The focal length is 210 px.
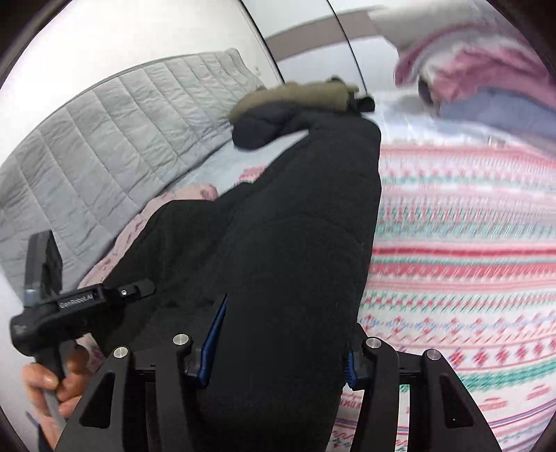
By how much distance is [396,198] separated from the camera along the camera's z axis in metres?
0.304

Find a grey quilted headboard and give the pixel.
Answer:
[104, 138]

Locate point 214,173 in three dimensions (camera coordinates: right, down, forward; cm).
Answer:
(-23.1, -24.7, 71.8)

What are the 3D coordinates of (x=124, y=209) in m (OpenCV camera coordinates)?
(-0.542, -0.119, 0.607)

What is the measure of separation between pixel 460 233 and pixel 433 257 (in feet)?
0.206

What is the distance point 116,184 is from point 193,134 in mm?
422

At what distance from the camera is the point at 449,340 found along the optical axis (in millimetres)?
146

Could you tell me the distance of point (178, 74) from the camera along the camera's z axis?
75.6cm

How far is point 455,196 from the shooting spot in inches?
10.01

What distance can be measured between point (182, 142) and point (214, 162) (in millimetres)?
180

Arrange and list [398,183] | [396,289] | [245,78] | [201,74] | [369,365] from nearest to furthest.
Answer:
[369,365] < [396,289] < [398,183] < [201,74] < [245,78]

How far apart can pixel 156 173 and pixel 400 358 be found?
2.894 feet

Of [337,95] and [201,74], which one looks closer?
[337,95]

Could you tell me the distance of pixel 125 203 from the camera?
1.996ft

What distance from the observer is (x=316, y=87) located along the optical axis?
0.619 m

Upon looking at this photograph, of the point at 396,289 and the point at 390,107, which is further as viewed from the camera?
the point at 390,107

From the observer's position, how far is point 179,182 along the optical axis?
784mm

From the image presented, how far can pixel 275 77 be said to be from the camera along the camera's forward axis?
157.2 centimetres
